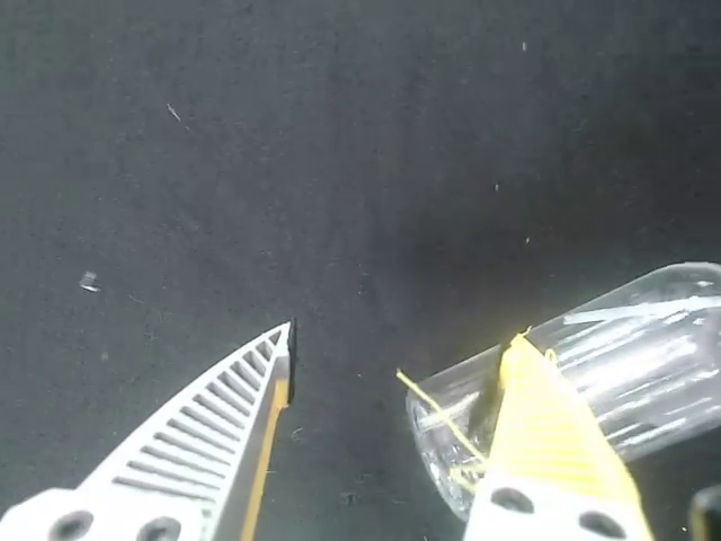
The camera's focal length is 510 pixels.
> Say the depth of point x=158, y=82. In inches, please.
I'd say 6.6 inches.
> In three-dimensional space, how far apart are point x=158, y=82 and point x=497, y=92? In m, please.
Straight line: 0.106 meters.
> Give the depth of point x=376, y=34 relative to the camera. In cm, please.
14.9 centimeters, roughly.
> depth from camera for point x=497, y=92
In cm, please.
Roughly 14.7 centimeters.
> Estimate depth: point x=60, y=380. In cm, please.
Around 19.4 centimeters.
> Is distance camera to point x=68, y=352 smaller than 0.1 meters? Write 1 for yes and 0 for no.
0
